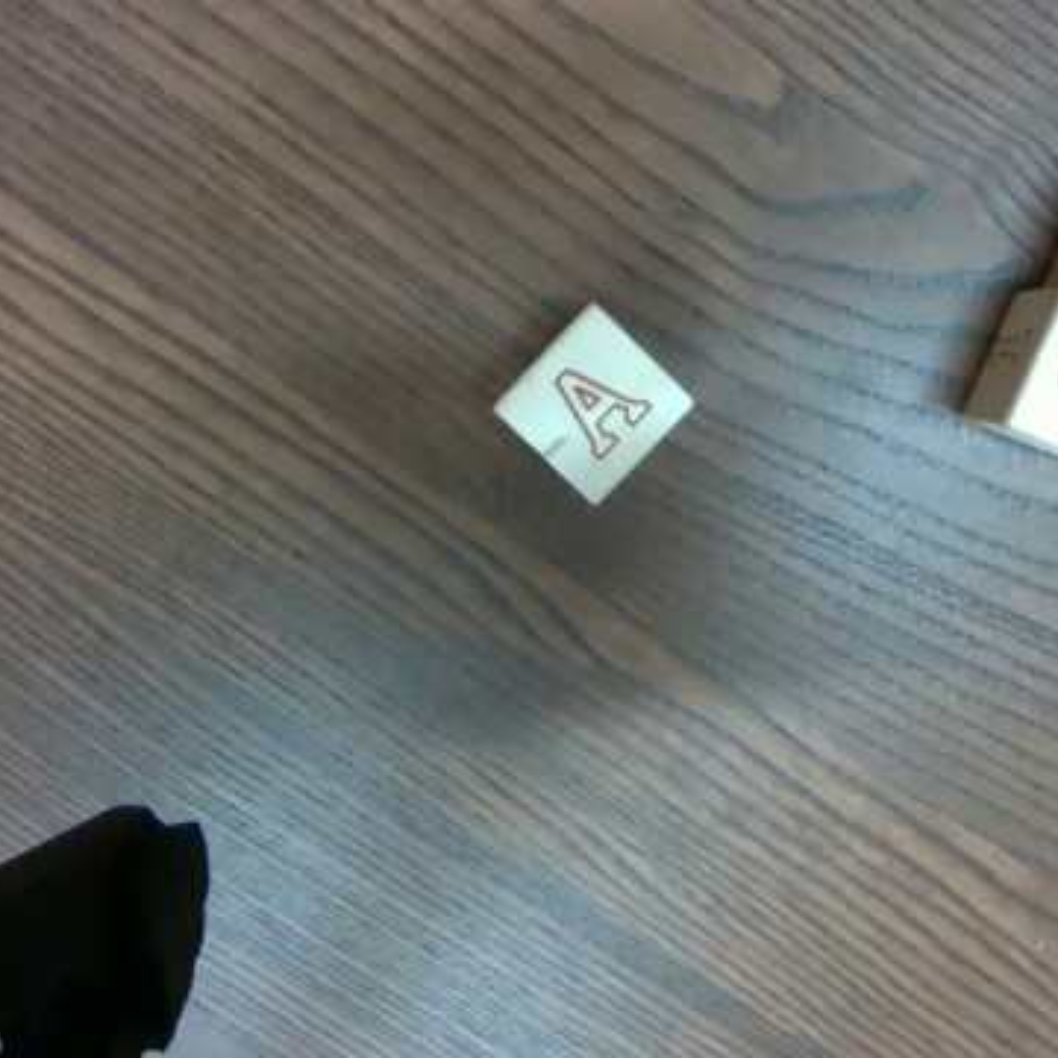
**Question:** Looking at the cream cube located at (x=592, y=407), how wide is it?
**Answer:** roughly 2.9 centimetres

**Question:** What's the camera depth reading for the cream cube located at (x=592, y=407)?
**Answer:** roughly 19.3 centimetres

